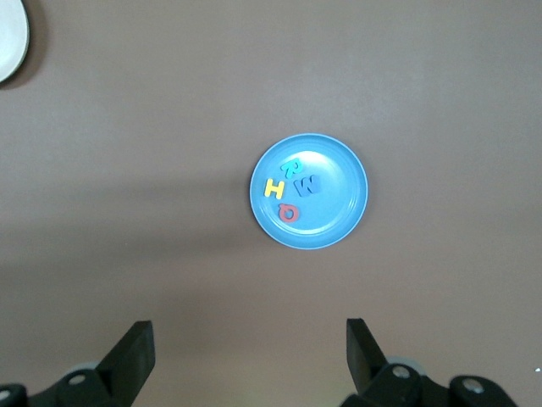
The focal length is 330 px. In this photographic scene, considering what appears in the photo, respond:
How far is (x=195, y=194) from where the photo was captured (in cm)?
57.7

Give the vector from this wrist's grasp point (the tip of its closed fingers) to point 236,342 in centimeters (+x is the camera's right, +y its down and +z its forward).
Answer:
(-5.9, 20.7, 46.8)

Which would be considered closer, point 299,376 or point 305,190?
point 305,190

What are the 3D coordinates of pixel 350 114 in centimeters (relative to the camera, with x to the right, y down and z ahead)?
(12.9, -15.1, 54.6)

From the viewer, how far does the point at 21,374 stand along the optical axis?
25.78 inches

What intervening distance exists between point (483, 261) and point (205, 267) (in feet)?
1.66

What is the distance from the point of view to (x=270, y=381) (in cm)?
64.8

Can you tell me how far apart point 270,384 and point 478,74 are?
0.68m

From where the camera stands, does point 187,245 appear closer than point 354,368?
No

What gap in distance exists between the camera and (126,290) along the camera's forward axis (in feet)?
2.02

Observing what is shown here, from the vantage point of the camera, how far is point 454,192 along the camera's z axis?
0.57 m

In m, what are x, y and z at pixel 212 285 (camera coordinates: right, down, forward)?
(-0.111, 0.150, 0.610)

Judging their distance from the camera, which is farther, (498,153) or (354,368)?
(498,153)

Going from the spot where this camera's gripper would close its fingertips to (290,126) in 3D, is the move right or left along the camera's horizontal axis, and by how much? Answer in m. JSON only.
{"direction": "right", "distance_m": 0.041}

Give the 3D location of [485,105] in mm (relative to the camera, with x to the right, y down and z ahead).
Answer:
(353, -165, 539)

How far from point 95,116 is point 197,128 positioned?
0.579 ft

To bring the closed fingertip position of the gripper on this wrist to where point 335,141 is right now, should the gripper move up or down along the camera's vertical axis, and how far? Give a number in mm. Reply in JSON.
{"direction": "up", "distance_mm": 163}

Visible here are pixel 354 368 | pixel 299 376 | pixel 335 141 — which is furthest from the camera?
pixel 299 376

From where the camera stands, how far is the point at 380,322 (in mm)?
618

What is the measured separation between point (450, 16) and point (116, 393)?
0.64m

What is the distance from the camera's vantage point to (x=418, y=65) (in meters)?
0.53

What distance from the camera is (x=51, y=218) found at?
23.24 inches

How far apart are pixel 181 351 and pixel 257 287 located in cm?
20.4

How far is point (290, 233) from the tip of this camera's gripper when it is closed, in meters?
0.41

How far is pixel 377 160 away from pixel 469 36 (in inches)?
9.50

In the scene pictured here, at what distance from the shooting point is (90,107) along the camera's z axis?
0.55 m

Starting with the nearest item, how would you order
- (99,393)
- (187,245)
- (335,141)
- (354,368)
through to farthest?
(99,393), (354,368), (335,141), (187,245)
